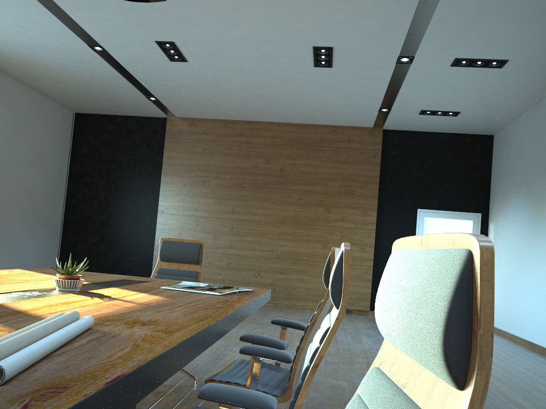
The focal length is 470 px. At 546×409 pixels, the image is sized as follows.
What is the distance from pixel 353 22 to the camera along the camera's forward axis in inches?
208

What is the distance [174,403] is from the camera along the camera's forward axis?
10.5ft

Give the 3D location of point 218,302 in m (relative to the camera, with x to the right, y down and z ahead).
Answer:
(-0.27, 0.38, 2.39)

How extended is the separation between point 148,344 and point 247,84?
6819mm

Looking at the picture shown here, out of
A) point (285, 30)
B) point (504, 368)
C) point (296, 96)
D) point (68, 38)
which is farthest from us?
point (296, 96)

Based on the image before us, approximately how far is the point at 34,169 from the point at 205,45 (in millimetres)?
4772

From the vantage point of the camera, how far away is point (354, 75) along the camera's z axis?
6824 millimetres

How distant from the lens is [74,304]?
188 cm

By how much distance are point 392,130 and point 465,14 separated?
452cm

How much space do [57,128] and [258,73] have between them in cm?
493

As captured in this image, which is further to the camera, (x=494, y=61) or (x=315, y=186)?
(x=315, y=186)

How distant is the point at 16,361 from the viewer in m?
0.88

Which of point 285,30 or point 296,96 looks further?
point 296,96

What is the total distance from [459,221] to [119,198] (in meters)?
6.92

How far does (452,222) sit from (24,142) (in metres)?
8.21

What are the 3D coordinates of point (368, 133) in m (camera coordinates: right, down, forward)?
(1.89, -1.85, 9.37)

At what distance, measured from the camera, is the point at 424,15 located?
16.5 ft

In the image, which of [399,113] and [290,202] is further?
[290,202]

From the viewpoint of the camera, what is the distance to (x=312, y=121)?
368 inches

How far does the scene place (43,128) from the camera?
30.2ft

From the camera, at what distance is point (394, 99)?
25.2 ft

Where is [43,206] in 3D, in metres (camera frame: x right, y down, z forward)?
(-4.56, -0.39, 9.37)

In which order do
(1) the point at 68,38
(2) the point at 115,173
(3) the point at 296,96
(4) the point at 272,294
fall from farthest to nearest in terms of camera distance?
1. (2) the point at 115,173
2. (4) the point at 272,294
3. (3) the point at 296,96
4. (1) the point at 68,38
